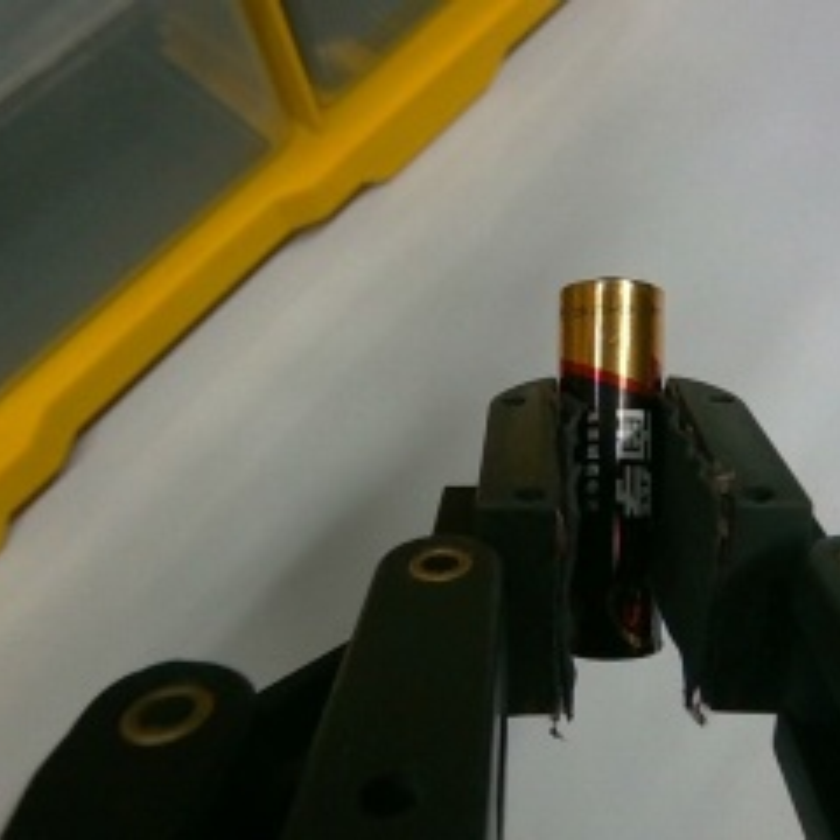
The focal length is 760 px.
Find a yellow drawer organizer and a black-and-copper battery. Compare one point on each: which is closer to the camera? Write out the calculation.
Yellow drawer organizer: pixel (68, 152), depth ≈ 15.3 cm
Black-and-copper battery: pixel (614, 306), depth ≈ 9.0 cm
Comparison: 9.0 < 15.3
Closer: black-and-copper battery
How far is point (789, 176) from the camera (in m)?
0.23
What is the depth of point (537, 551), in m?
0.07
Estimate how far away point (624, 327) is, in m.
0.09
